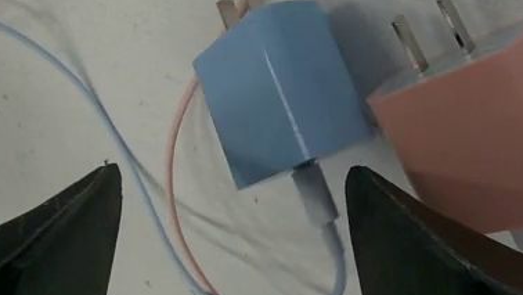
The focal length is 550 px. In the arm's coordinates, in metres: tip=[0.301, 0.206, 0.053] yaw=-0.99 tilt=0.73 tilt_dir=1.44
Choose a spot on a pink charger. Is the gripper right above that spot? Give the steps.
Pink charger: at (490, 133)
Where the gripper would land: (261, 157)
Offset right in the picture: about 0.059 m
Offset up in the picture: about 0.025 m
Picture right, in the arm's axes = (cos(yaw), sin(yaw)) = (cos(-0.99), sin(-0.99)) = (0.549, -0.836)
Picture up, in the arm's axes = (-sin(yaw), cos(yaw)) = (0.836, 0.549)
Move = offset right * picture right + offset up * picture up = 0.059 * (0.549, -0.836) + 0.025 * (0.836, 0.549) = (0.053, -0.036) m
New position = tip + move = (0.301, 0.206) + (0.053, -0.036) = (0.354, 0.170) m
Distance to move = sqrt(0.053^2 + (-0.036)^2) = 0.064 m
Lined up (within 0.02 m)? 0.064 >= 0.02, so no
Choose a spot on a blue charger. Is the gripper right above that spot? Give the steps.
Blue charger: at (276, 97)
Where the gripper would land: (261, 157)
Offset right in the picture: about 0.004 m
Offset up in the picture: about 0.020 m
Picture right, in the arm's axes = (cos(yaw), sin(yaw)) = (cos(-0.99), sin(-0.99)) = (0.549, -0.836)
Picture up, in the arm's axes = (-sin(yaw), cos(yaw)) = (0.836, 0.549)
Move = offset right * picture right + offset up * picture up = 0.004 * (0.549, -0.836) + 0.020 * (0.836, 0.549) = (0.019, 0.008) m
New position = tip + move = (0.301, 0.206) + (0.019, 0.008) = (0.320, 0.214) m
Distance to move = sqrt(0.019^2 + 0.008^2) = 0.021 m
Lined up (within 0.02 m)? 0.021 >= 0.02, so no
